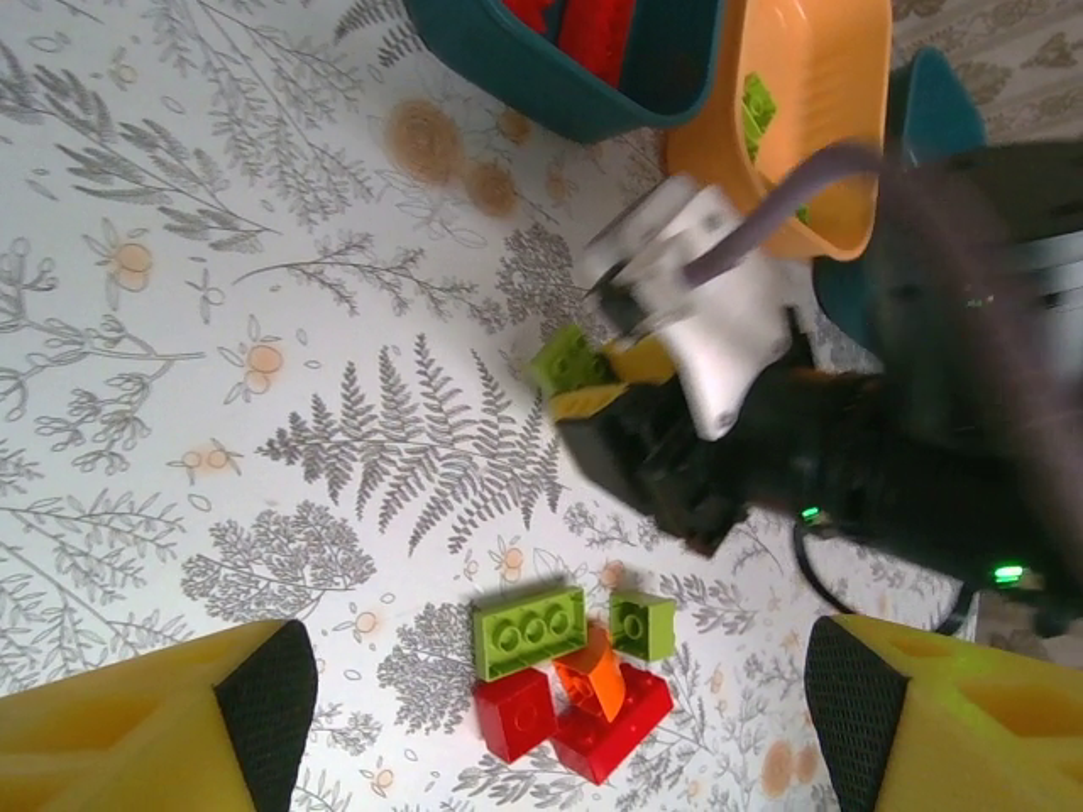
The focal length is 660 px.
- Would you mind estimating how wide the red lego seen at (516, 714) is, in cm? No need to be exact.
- Around 4 cm, I'd say.
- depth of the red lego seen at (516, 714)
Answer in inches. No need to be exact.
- Around 12 in.
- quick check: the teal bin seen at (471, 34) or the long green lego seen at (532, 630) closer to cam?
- Should be the teal bin.
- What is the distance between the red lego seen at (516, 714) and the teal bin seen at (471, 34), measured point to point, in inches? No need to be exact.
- They're about 12 in apart.
